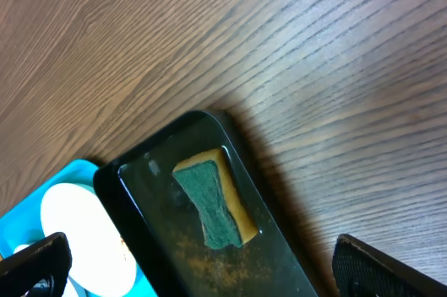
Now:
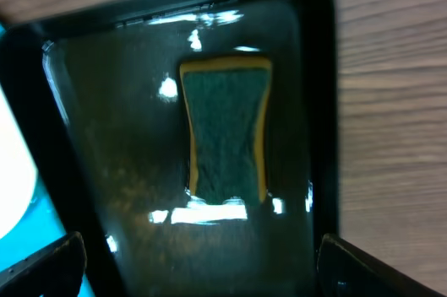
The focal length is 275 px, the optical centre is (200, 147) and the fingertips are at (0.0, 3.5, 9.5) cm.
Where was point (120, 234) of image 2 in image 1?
[184, 274]
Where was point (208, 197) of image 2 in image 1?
[211, 243]
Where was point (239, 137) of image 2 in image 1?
[214, 202]
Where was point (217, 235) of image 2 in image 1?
[243, 269]
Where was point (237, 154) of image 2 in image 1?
[219, 212]
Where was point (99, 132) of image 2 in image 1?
[153, 209]
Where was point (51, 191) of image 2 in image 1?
[137, 253]
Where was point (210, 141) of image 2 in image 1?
[200, 208]
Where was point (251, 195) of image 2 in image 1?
[235, 239]
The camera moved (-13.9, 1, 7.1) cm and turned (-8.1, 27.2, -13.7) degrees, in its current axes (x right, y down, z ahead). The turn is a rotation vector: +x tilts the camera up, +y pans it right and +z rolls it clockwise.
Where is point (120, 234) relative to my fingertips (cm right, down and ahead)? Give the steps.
Match in image 1: (184, 274)
Lens distortion: small
Without the rotation = (184, 274) rotated by (8.1, -27.2, 13.7) degrees = (13, 222)
Disparity in x = 13 - 120 = -107 px
Pixels from centre = 13 - 200 = -187 px
Depth = (focal length × move right - pixels from centre × move ahead) / disparity = (275 × (-13.9) - (-187) × 7.1) / (-107) = (-3822.5 - (-1327.7)) / (-107) = -2494.8 / (-107) = 23.3 cm
Right of the camera = (x - centre x) × depth / focal length = (120 - 200) × 23.3 / 275 = -6.8 cm
Down from the camera = (y - centre y) × depth / focal length = (234 - 147) × 23.3 / 275 = 7.4 cm
Offset = (right, down, depth) - fingertips = (-6.8, 7.4, 23.3) - (0.0, 3.5, 9.5) = (-6.8, 3.9, 13.8) cm
If I closed now, would that point be between the fingertips? no
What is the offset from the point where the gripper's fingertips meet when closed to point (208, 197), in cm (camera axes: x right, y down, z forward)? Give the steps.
Match in image 1: (211, 243)
Lens distortion: small
Without the rotation = (211, 243) rotated by (8.1, -27.2, 13.7) degrees = (54, 193)
Disparity in x = 54 - 208 = -154 px
Pixels from centre = 54 - 200 = -146 px
Depth = (focal length × move right - pixels from centre × move ahead) / disparity = (275 × (-13.9) - (-146) × 7.1) / (-154) = (-3822.5 - (-1036.6)) / (-154) = -2785.9 / (-154) = 18.1 cm
Right of the camera = (x - centre x) × depth / focal length = (208 - 200) × 18.1 / 275 = 0.5 cm
Down from the camera = (y - centre y) × depth / focal length = (197 - 147) × 18.1 / 275 = 3.3 cm
Offset = (right, down, depth) - fingertips = (0.5, 3.3, 18.1) - (0.0, 3.5, 9.5) = (0.5, -0.2, 8.6) cm
If I closed now, would that point be between the fingertips? no
